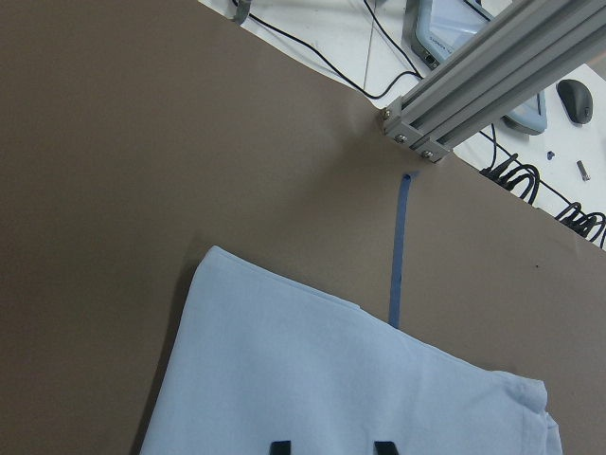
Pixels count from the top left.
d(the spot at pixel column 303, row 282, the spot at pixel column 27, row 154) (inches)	7.2
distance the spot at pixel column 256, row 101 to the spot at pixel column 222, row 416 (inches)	8.9
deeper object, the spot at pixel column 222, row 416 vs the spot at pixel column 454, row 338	spot at pixel column 454, row 338
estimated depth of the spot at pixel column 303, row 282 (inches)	12.1
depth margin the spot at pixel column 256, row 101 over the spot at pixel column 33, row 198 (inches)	4.2
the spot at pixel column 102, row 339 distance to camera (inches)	9.0
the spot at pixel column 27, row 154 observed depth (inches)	9.6
